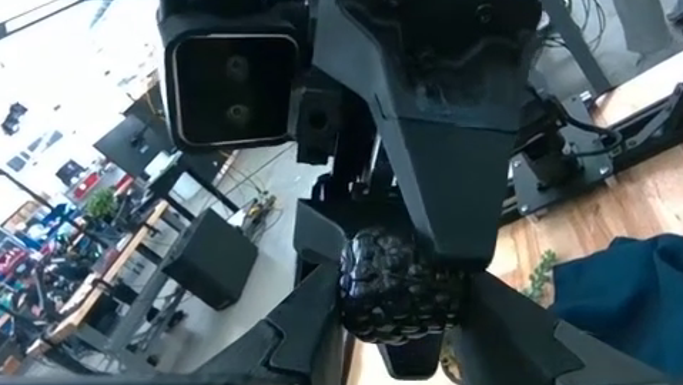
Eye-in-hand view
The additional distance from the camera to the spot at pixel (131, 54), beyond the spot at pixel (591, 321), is 3.89 m.
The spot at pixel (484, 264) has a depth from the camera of 0.08 m.
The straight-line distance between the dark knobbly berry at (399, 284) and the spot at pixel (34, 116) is 4.65 m.
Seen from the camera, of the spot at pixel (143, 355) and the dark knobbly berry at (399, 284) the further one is the spot at pixel (143, 355).
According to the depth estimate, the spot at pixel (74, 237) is 3.77 m from the camera.
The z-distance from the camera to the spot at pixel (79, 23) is 4.07 m.
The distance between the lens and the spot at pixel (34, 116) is 3.92 m.
